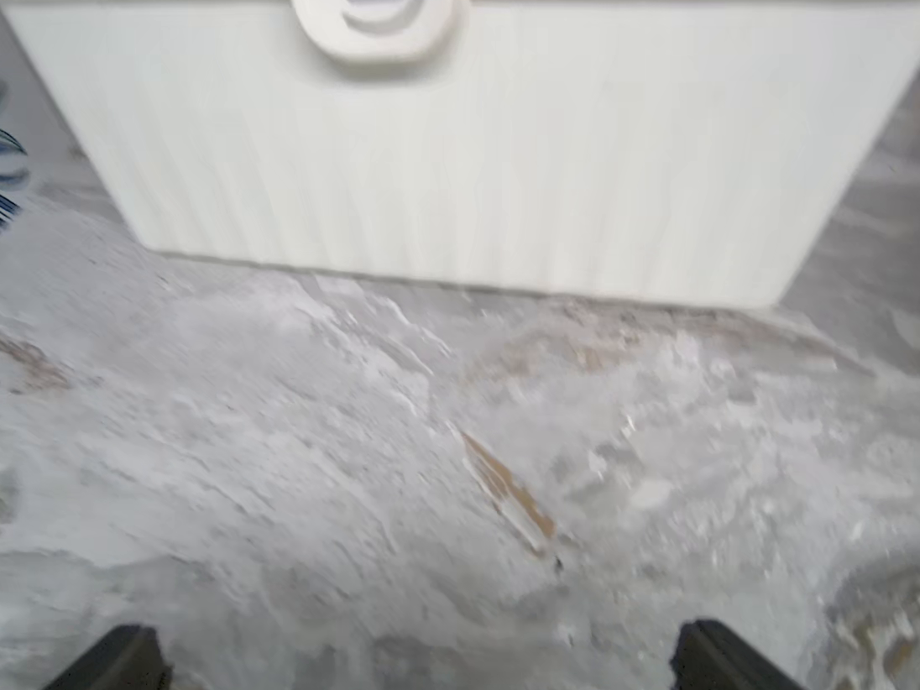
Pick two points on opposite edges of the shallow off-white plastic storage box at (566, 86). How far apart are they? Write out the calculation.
Real size: about 29.4 cm
Edge pixels: (49, 86), (905, 86)
Apparent size = 905 - 49 = 856 px
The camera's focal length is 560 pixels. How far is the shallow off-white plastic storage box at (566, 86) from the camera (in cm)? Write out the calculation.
Distance from the camera = focal length * real size / apparent size = 560 * 29.4 / 856 = 19.2 cm
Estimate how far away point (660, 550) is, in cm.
17.8
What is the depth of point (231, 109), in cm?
21.3
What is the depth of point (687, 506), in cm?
18.7
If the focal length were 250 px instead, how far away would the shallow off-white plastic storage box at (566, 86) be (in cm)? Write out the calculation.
Distance from the camera = focal length * real size / apparent size = 250 * 29.4 / 856 = 8.6 cm
